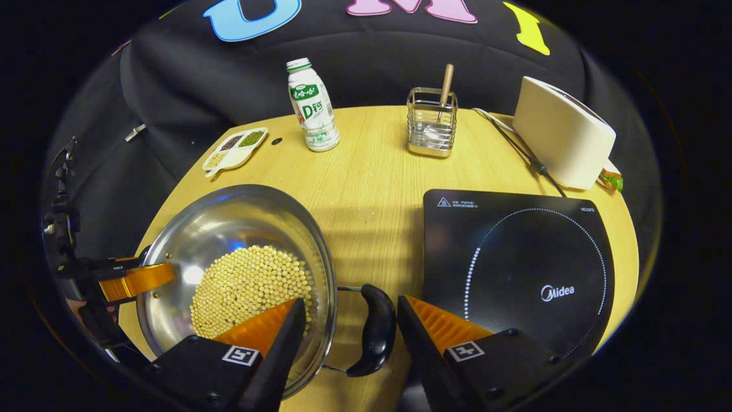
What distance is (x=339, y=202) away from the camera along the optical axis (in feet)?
0.950

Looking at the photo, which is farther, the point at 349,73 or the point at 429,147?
the point at 349,73

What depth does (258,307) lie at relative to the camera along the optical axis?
183 millimetres

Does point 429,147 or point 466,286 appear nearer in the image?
point 466,286

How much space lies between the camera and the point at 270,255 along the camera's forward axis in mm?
221

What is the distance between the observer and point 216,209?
213 millimetres

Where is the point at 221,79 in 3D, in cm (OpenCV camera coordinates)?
(-43.2, -45.6, 41.4)

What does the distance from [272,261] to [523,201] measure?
0.302 meters

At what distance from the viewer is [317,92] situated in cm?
28.5

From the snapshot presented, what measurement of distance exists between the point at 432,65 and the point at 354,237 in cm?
59.6

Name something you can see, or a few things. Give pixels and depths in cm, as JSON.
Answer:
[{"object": "handle", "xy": [376, 330], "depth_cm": 11.5}, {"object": "pot", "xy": [236, 264], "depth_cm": 21.7}]

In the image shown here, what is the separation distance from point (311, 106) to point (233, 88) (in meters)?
0.432

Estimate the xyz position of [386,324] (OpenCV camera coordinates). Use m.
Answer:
(0.015, 0.089, 0.118)

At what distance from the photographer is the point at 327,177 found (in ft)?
1.083

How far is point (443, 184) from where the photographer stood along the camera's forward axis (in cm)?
29.0

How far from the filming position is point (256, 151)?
430 millimetres

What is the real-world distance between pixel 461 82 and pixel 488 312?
67.5cm

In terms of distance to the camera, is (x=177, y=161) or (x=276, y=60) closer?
(x=276, y=60)
